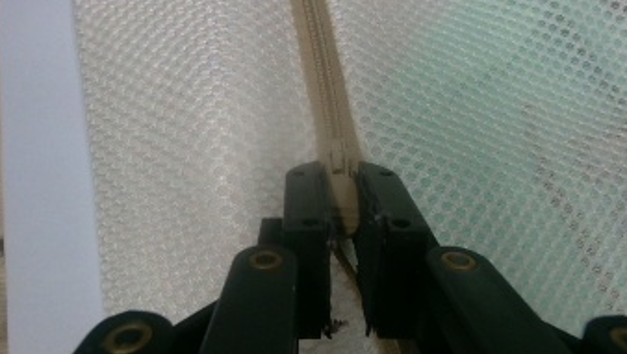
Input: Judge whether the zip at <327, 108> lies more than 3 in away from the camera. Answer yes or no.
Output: yes
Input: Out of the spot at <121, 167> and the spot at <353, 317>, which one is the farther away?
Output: the spot at <121, 167>
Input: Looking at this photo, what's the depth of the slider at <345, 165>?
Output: about 4.2 in
